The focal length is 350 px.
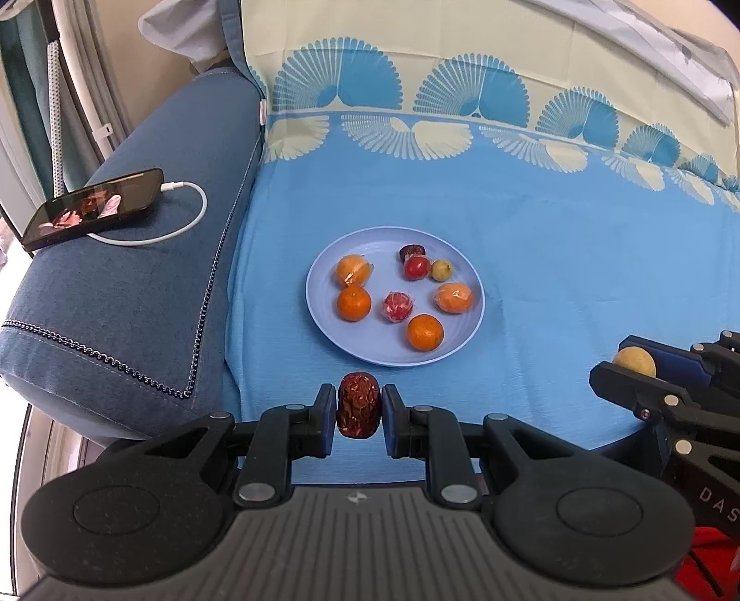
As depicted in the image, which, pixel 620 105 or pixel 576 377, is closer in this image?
pixel 576 377

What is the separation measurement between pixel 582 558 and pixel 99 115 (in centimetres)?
91.2

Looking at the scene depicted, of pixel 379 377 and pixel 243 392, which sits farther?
pixel 379 377

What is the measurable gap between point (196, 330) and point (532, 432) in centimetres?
29.7

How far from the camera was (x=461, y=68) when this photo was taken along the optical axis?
1.840ft

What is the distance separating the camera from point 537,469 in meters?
0.063

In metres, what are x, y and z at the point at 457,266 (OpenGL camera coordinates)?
(0.116, 0.051, -0.402)

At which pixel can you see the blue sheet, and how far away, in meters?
(555, 241), 0.457 meters

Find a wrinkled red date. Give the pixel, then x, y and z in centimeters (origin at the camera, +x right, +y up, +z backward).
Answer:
(358,405), at (-0.1, -3.7, -13.0)

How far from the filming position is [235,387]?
12.16 inches

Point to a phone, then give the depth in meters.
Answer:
(93, 211), 0.236 meters

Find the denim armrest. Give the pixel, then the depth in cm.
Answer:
(138, 277), 24.0 cm

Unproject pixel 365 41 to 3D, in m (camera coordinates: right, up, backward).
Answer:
(0.009, 0.519, -0.521)

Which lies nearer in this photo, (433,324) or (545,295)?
(433,324)

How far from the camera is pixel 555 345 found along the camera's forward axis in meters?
0.351

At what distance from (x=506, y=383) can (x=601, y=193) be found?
1.672 feet

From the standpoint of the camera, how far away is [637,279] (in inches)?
16.30

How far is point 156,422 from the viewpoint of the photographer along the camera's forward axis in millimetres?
219

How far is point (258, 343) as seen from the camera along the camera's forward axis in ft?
1.132

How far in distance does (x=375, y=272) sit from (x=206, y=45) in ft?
2.026

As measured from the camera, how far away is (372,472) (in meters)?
0.278

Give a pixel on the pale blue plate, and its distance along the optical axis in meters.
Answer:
(323, 287), 0.387 meters
